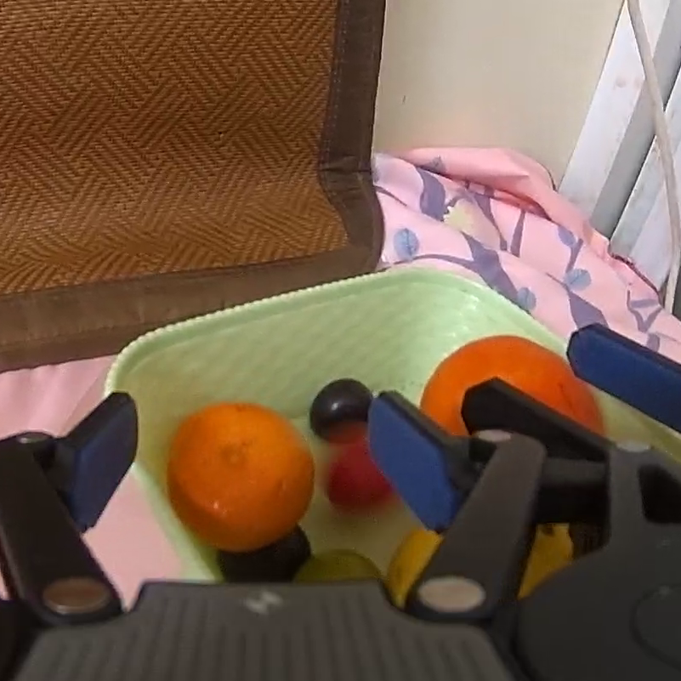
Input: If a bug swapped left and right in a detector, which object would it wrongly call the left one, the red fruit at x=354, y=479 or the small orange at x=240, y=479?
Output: the red fruit
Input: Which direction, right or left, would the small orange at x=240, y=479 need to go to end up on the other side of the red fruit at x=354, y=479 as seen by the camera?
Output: right
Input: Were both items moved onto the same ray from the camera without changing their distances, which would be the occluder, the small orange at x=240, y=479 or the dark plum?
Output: the small orange
